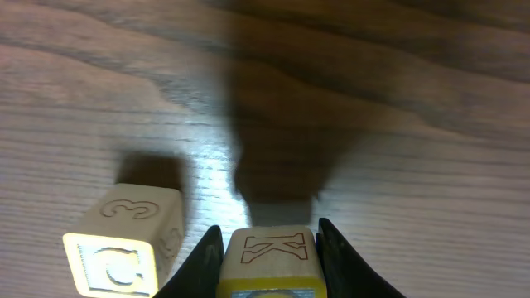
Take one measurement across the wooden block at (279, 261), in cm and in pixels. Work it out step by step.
True span: about 2.9 cm
Edge pixels: (223, 261), (319, 261)
Span in pixels = 319 - 223 = 96 px
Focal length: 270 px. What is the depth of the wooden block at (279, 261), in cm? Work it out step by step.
Depth = focal length * true span / span in pixels = 270 * 2.9 / 96 = 8.2 cm
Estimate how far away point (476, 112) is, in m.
0.092
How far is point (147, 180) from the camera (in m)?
0.111
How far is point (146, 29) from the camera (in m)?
0.088
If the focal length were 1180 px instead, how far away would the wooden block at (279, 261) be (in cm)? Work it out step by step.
Depth = focal length * true span / span in pixels = 1180 * 2.9 / 96 = 35.6 cm
